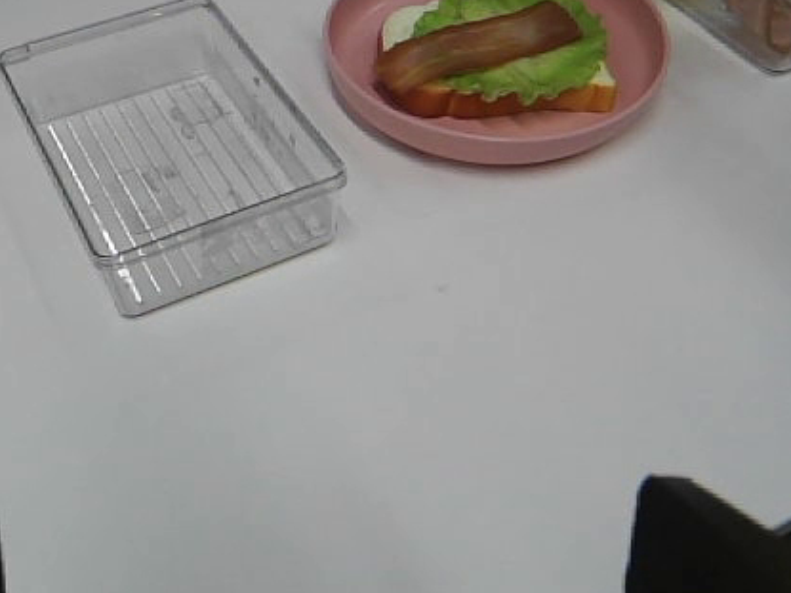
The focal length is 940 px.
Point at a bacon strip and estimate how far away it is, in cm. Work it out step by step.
Location: (483, 44)
Edge pixels: (378, 73), (572, 17)
Apparent span = √((572 - 378)² + (73 - 17)²) = 202 px
Actual span ≈ 12.1 cm
Distance = focal length × actual span / apparent span = 940 × 12.1 / 202 = 56.3 cm
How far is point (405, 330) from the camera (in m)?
0.461
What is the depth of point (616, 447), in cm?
41.4
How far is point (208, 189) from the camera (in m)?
0.532
